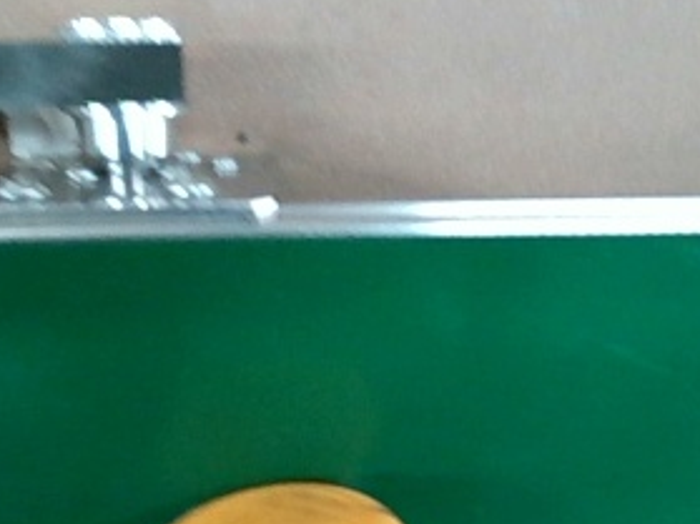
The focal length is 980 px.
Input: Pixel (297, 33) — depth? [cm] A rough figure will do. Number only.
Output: 20
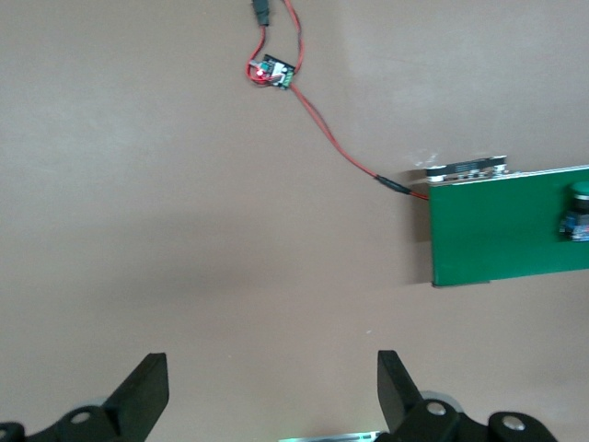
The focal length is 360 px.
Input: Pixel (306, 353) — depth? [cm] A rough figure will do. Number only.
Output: 63
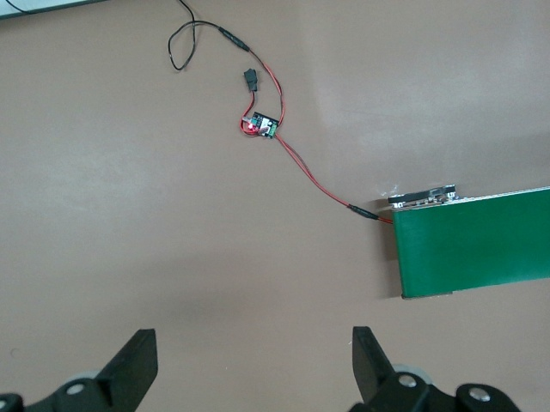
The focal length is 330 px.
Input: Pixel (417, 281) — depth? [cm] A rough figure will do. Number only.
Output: 56
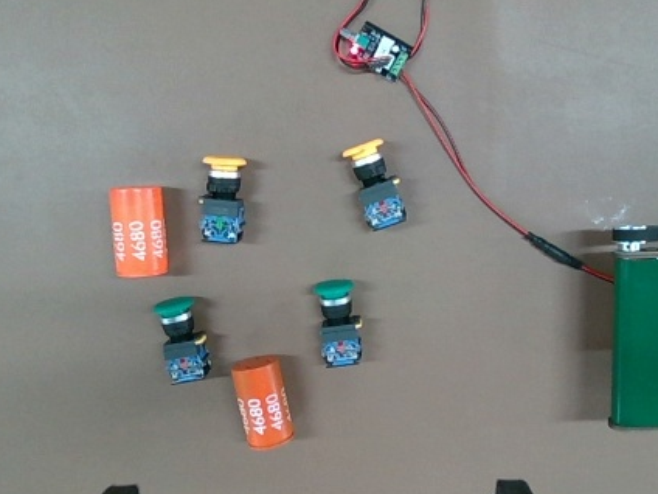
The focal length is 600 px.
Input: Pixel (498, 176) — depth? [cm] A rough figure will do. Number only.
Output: 56
